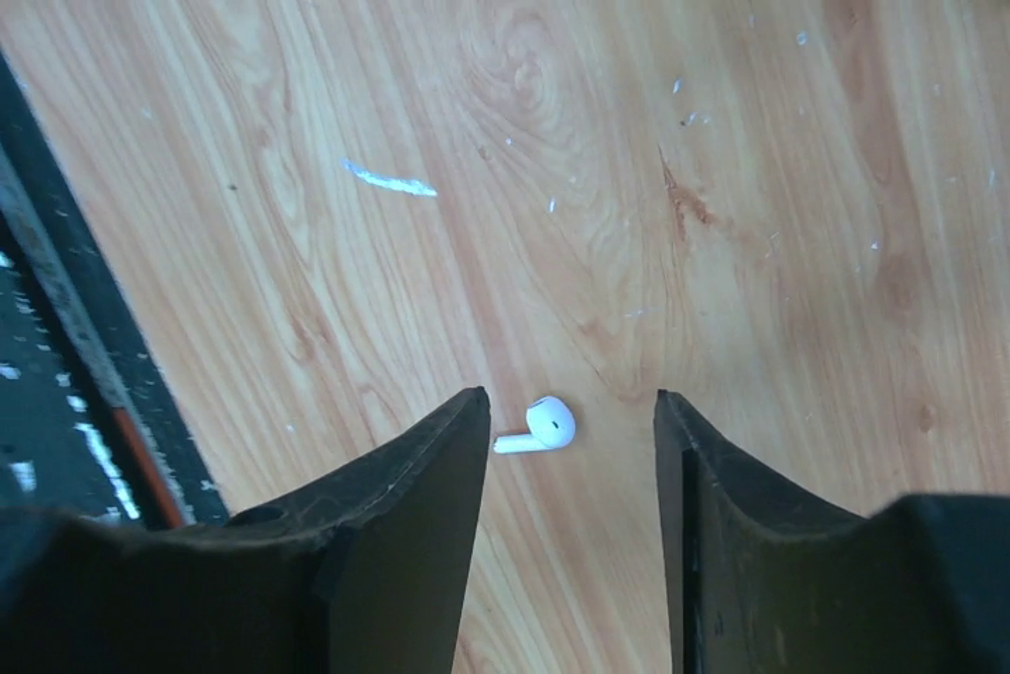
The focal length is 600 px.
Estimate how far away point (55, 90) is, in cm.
20.4
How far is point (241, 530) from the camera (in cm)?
6.5
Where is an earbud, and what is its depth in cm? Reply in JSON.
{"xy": [551, 420], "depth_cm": 21.2}
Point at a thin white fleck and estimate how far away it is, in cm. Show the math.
Position in the image: (101, 452)
Edge pixels: (83, 423), (139, 517)
Span in pixels = √((139 - 83)² + (517 - 423)²) = 109 px
True span ≈ 4.3 cm
Depth = focal length · true span / span in pixels = 600 · 4.3 / 109 = 23.7 cm
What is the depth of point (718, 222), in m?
0.199
